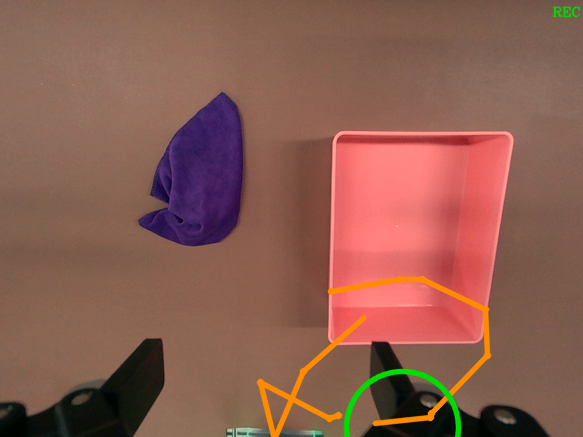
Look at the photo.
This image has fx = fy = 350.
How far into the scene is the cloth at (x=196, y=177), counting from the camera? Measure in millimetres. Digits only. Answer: 555
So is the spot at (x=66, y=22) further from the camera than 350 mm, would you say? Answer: Yes.
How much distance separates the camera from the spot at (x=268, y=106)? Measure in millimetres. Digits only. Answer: 547
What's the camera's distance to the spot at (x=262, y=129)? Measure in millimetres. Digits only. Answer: 557
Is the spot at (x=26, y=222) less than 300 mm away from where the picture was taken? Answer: No.
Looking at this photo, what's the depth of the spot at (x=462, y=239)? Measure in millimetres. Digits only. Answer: 586
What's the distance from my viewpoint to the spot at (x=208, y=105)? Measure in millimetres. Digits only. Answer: 546
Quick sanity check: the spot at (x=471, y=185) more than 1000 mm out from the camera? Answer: No.
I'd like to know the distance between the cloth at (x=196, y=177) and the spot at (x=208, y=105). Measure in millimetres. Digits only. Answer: 114
